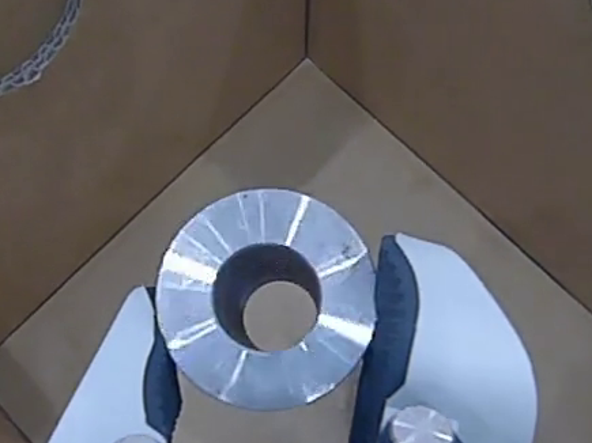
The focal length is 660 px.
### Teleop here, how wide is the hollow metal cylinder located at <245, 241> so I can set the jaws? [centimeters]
Approximately 3.8cm

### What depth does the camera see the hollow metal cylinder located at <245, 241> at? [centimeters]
Approximately 11.6cm

